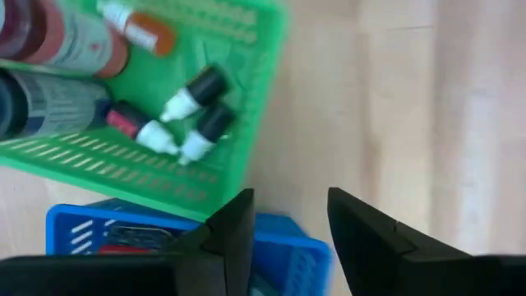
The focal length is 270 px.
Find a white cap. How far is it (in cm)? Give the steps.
Position in the image: (182, 106)
Endpoints: (169, 99), (184, 117)
Size in pixels = sqrt((184 - 169)^2 + (117 - 99)^2) = 23 px
True size ≈ 1.4 cm
Depth = focal length * true size / size in pixels = 270 * 1.4 / 23 = 16.4 cm
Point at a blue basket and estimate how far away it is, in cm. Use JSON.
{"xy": [292, 257], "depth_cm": 18.8}
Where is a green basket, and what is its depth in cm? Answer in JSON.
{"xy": [231, 31], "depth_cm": 16.7}
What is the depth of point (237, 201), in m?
0.091
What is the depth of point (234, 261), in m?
0.068
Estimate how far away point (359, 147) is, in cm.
18.5
